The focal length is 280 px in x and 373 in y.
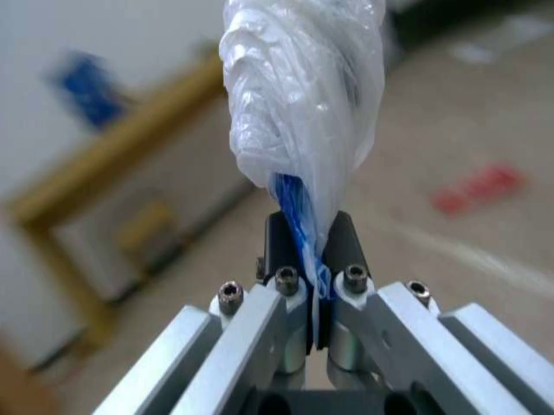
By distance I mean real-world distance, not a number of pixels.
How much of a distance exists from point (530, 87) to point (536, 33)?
0.18 metres

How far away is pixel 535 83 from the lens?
1.986 feet

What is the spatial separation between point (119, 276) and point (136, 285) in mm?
178

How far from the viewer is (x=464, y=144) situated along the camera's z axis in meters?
0.61

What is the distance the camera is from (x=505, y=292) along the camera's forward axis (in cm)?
41.2

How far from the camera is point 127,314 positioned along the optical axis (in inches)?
35.69

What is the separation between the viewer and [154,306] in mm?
850

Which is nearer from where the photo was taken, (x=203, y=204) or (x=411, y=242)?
(x=411, y=242)

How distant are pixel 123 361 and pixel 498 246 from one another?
898 mm

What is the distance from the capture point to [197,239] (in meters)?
0.95

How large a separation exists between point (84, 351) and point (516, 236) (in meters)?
1.17

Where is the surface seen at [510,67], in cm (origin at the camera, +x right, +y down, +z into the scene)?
(55.8, -25.4, 67.1)

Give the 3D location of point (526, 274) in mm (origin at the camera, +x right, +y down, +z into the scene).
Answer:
(366, 74, 411)

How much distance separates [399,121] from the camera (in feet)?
2.51

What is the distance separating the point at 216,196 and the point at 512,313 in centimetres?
89.0

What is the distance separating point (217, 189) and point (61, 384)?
684 millimetres

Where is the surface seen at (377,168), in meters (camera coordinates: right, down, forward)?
(0.249, -0.075, 0.706)

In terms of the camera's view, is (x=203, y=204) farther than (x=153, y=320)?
Yes

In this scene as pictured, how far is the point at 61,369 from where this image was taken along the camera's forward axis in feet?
3.02

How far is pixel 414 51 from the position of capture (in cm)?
94.0

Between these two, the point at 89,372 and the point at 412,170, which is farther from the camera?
the point at 89,372

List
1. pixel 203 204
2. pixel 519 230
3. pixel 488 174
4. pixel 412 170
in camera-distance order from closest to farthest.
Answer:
pixel 519 230 < pixel 488 174 < pixel 412 170 < pixel 203 204

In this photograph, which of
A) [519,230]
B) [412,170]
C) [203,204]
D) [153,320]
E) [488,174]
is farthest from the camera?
[203,204]
